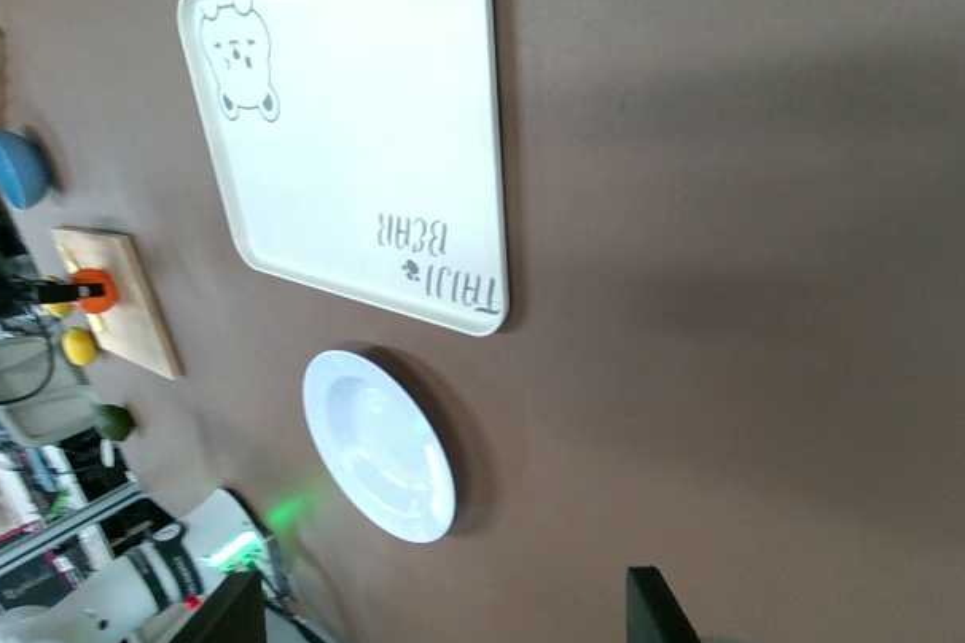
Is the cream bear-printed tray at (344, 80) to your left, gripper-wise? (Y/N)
Y
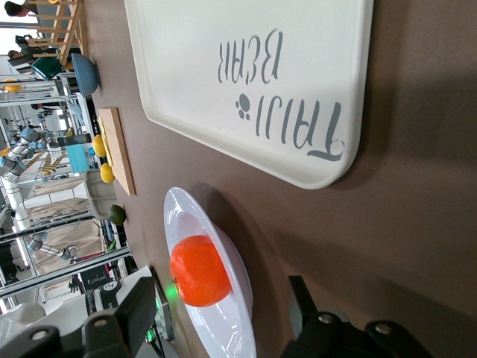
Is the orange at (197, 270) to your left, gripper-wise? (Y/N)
Y
